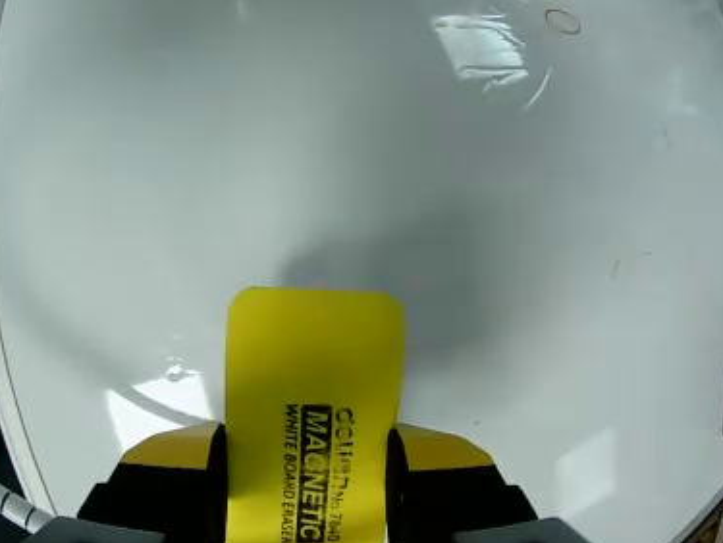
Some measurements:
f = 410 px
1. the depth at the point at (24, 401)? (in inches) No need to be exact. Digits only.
6
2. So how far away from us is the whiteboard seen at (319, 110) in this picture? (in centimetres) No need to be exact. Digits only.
18
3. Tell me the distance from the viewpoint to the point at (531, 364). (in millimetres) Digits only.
189
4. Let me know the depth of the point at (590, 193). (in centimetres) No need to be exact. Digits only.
21
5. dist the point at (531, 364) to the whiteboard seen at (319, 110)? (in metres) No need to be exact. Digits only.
0.16
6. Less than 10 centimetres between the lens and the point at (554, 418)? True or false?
false
